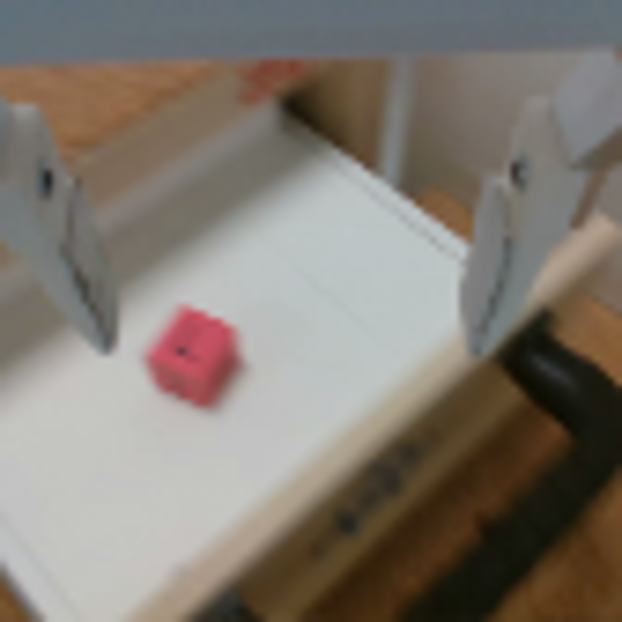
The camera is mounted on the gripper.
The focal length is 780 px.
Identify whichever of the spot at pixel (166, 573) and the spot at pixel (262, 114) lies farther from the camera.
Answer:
the spot at pixel (262, 114)
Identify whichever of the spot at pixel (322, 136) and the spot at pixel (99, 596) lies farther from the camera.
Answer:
the spot at pixel (322, 136)
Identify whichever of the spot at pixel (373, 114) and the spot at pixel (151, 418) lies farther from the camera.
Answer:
the spot at pixel (373, 114)
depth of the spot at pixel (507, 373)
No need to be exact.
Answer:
395 mm
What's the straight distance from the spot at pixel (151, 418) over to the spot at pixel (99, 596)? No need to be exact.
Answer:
89 mm
